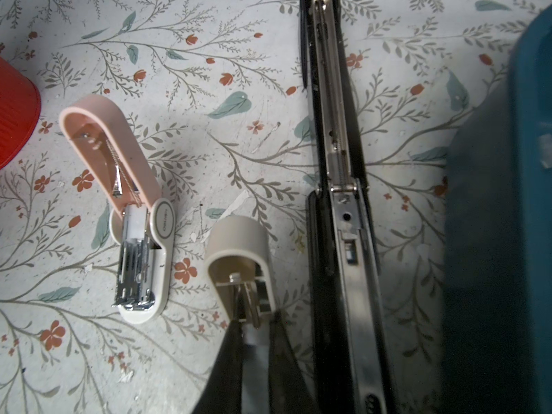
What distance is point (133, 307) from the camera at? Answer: Depth: 12.5 centimetres.
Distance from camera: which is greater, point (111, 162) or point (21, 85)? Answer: It's point (21, 85).
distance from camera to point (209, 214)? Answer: Somewhere near 14.8 centimetres.
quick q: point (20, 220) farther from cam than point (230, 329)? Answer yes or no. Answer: Yes.
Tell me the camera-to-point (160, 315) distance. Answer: Roughly 13.2 centimetres.
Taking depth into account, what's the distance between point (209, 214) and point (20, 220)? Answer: Just about 14.3 centimetres.
